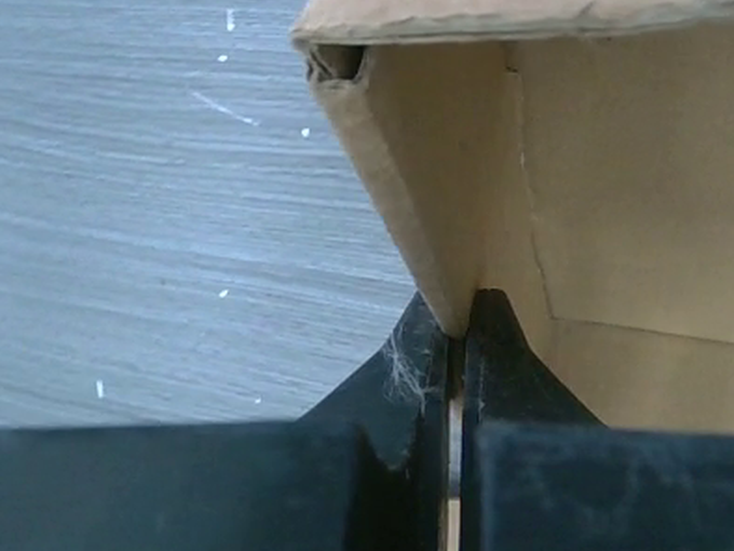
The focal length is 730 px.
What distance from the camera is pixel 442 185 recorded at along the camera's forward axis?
0.108m

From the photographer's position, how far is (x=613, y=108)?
6.04 inches

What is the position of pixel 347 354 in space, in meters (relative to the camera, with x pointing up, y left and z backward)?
(-0.029, 0.007, -0.281)

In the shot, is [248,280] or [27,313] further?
[27,313]

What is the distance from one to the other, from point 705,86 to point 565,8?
96 millimetres

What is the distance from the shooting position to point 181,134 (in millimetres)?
323

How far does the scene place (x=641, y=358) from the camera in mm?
220

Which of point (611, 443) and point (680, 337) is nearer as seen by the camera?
point (611, 443)

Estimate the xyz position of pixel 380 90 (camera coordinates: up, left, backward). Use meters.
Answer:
(0.021, -0.002, -0.083)

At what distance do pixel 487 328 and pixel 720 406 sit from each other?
131 millimetres

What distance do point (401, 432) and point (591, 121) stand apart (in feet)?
0.340

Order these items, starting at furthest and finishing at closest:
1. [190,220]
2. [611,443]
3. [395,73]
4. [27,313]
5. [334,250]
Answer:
[27,313] → [190,220] → [334,250] → [395,73] → [611,443]

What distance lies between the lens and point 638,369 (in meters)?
0.220

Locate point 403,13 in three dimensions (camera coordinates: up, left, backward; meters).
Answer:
(0.026, -0.004, -0.071)

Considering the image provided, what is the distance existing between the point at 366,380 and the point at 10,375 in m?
0.292

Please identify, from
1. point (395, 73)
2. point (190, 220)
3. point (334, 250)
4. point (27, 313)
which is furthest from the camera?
point (27, 313)

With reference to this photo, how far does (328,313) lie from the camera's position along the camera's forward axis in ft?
0.936

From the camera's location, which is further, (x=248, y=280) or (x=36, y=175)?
(x=36, y=175)

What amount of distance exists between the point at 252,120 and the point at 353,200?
6.0 cm

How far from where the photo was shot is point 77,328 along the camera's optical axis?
13.12 inches

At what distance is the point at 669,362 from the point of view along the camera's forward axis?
21.7cm

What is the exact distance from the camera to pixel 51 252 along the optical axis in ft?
1.128

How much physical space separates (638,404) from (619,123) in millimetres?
100
